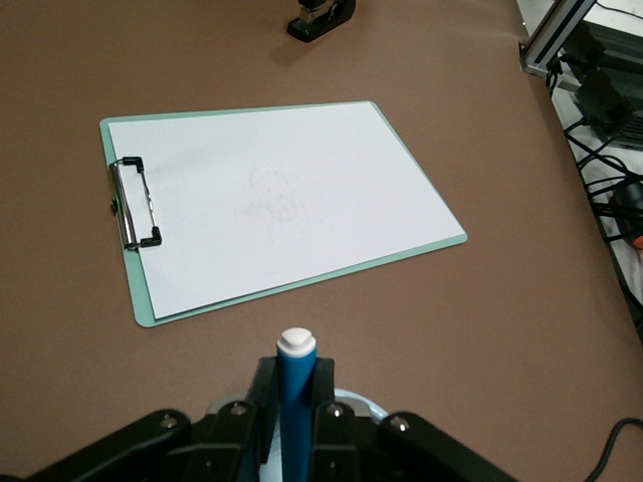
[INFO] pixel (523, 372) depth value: 32.2 centimeters
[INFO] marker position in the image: (298, 403)
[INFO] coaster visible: N
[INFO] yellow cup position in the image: No yellow cup in this image
